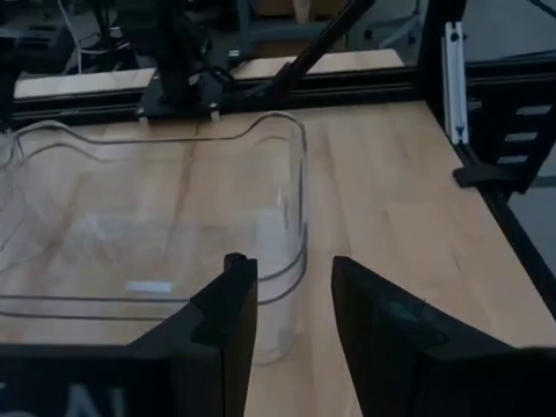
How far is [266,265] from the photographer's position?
14.21 inches

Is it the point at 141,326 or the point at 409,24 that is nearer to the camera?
the point at 141,326

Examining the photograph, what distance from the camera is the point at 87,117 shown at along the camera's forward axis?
0.565 metres

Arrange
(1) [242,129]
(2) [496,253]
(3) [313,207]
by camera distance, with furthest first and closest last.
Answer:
(1) [242,129], (3) [313,207], (2) [496,253]

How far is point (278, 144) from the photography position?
1.654 feet

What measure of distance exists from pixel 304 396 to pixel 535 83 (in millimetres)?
540

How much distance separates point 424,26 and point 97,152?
0.478m

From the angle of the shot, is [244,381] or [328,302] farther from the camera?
[328,302]

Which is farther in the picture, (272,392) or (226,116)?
(226,116)

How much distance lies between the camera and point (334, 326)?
0.314 m

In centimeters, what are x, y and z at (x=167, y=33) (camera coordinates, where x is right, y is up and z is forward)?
(-14.0, 22.1, 46.8)

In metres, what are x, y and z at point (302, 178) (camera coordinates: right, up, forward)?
(0.029, 0.035, 0.450)

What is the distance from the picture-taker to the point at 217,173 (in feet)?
1.531

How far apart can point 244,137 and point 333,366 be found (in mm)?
332

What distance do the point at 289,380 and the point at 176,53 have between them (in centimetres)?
43.1

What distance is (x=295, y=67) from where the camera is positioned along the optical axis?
20.57 inches

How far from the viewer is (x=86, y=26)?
284.5cm

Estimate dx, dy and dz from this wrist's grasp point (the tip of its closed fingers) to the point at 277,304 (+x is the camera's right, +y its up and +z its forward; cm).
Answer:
(-0.8, -6.4, 22.1)

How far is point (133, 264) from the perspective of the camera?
1.214 ft

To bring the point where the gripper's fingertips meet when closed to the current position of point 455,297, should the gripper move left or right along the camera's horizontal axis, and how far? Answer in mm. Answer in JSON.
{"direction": "right", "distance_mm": 147}

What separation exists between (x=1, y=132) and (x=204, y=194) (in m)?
0.381

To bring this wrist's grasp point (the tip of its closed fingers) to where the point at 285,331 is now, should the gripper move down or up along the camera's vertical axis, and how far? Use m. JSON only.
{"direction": "down", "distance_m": 0.083}

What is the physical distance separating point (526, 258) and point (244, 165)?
12.42 inches

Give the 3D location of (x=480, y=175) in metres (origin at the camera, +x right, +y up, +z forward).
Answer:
(0.226, 0.037, 0.424)

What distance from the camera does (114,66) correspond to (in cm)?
241.8

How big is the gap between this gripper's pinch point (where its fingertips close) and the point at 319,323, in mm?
221

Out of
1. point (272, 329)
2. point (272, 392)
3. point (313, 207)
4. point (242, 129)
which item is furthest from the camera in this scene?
point (242, 129)
